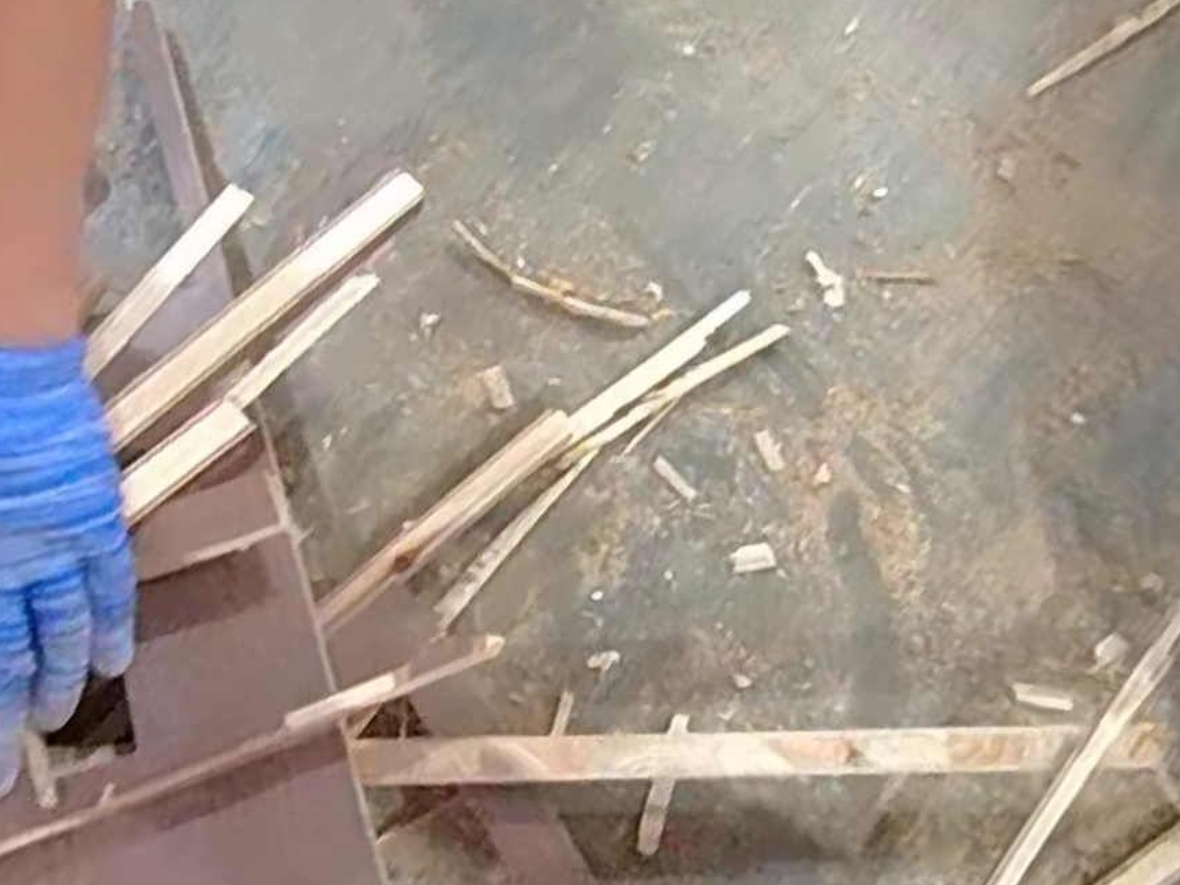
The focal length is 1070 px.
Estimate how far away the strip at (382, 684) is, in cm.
40.4
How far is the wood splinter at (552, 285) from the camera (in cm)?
53.8
